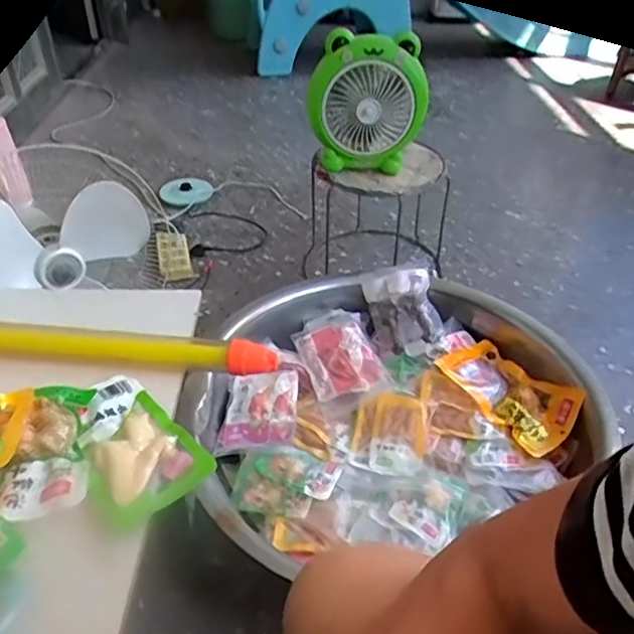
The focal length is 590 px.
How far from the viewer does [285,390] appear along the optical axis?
1009 mm

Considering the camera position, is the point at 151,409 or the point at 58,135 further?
the point at 58,135

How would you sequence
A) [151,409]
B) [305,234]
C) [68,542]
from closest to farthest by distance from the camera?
[68,542], [151,409], [305,234]

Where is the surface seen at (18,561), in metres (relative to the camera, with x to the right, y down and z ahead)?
(-0.189, 0.155, 0.372)

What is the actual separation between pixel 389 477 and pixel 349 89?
2.504ft

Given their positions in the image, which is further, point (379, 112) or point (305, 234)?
point (305, 234)

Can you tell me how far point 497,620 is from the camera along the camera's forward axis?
297mm

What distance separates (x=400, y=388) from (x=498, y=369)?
0.19 metres

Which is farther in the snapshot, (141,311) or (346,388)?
(346,388)

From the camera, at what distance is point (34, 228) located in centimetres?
105.9

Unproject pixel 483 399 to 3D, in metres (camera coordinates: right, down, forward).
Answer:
(0.280, 0.138, 0.984)

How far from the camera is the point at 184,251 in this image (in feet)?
4.76

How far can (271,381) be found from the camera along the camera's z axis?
1.01 m

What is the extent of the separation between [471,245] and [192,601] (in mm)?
1094

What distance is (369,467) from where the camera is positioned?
901 millimetres

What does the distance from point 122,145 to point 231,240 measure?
72.9cm

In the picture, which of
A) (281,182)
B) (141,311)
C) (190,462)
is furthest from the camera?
(281,182)

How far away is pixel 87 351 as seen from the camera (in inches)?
20.62

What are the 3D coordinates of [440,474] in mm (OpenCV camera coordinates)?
(188, 240, 893)

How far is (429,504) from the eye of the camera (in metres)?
0.82

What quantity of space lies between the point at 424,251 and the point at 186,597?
1.03 m

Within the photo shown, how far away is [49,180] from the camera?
71.78 inches

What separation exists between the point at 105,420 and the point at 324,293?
720 millimetres
